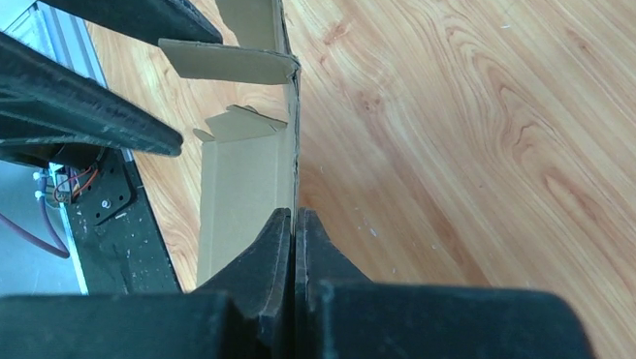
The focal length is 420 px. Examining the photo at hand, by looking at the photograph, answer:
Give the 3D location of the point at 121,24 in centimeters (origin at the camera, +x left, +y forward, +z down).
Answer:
(5.9, 11.9, -4.6)

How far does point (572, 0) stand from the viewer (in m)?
0.361

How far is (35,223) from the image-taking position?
1.740 ft

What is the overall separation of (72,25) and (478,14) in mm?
554

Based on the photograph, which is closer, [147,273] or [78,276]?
[147,273]

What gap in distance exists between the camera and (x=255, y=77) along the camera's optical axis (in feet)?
0.433

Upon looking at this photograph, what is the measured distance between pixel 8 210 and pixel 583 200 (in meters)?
0.676

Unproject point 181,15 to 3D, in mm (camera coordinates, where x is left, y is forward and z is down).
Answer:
(38, 112, -46)

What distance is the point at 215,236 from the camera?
421mm

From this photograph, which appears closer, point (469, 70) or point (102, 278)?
point (469, 70)

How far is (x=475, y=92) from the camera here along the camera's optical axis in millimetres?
375

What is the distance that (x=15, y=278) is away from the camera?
52.9 cm

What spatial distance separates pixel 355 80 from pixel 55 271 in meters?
0.435

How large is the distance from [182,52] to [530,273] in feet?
1.046

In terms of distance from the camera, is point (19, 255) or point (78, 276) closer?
point (78, 276)

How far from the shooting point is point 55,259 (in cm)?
50.8

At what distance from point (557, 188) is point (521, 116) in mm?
66

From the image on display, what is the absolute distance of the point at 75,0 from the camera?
115mm

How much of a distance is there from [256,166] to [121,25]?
0.272m

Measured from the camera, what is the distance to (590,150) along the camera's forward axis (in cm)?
33.7

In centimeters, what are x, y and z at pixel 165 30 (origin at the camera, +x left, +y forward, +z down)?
(4.5, 11.7, -4.3)

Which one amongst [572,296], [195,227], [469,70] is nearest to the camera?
[572,296]

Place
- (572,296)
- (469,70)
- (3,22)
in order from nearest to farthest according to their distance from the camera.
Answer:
(572,296)
(469,70)
(3,22)
